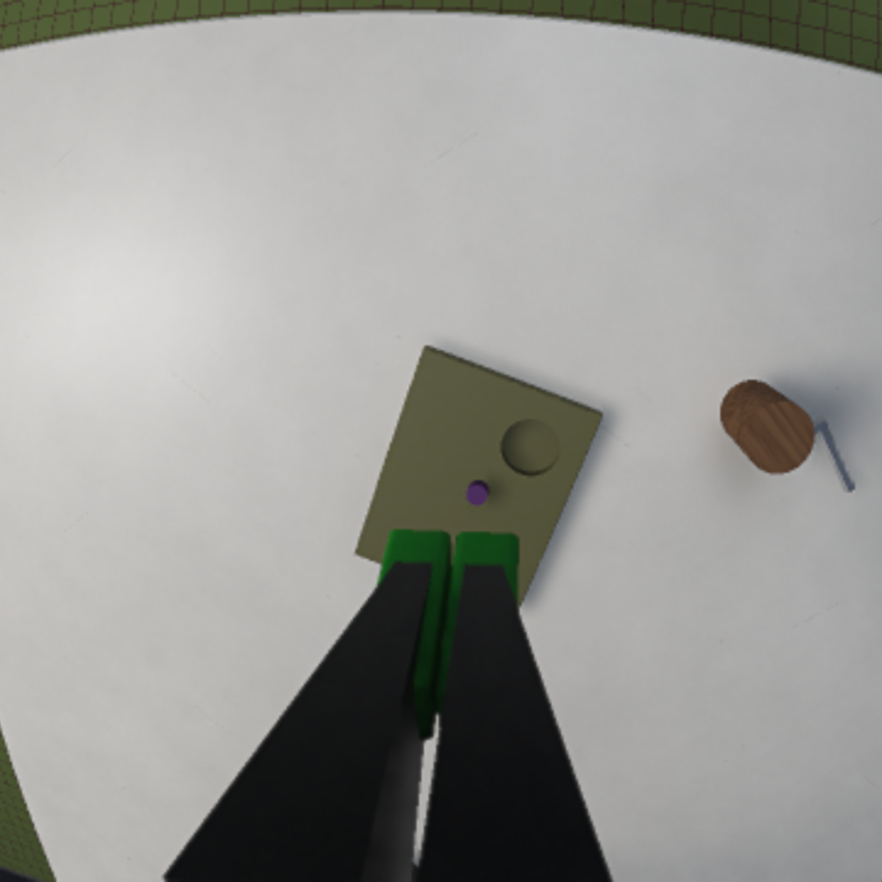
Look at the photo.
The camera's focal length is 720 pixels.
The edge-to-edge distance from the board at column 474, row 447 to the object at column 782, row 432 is 1.9 inches.
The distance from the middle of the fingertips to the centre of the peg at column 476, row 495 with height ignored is 2.0 inches.
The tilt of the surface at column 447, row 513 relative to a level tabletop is 0 degrees.
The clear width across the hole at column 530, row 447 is 0.9 inches.
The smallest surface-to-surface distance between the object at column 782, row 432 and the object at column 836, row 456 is 0.3 inches.
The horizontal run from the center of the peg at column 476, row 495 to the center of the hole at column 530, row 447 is 1.1 inches.
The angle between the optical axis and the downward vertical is 18 degrees.
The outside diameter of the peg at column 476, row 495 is 0.3 inches.
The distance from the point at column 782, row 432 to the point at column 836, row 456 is 2.3 inches.
